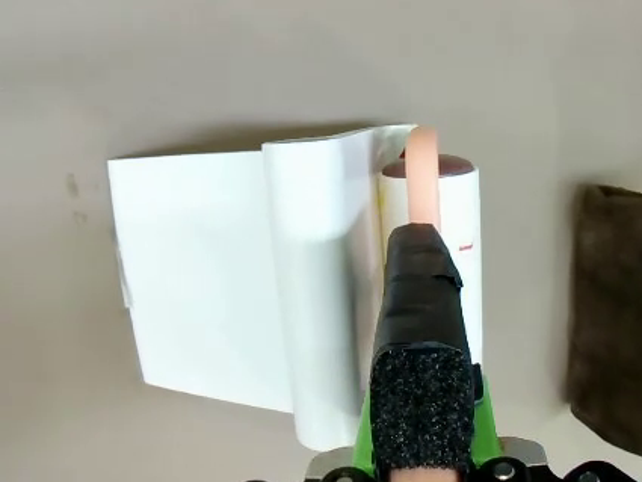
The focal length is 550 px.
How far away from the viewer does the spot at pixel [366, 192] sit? roughly 18.2 centimetres
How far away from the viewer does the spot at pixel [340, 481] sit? roughly 9.9 centimetres
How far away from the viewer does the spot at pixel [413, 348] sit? roughly 9.5 centimetres
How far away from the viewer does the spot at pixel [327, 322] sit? roughly 17.5 centimetres
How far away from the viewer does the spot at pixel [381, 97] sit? roughly 26.4 centimetres
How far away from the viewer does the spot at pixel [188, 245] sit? roughly 20.9 centimetres
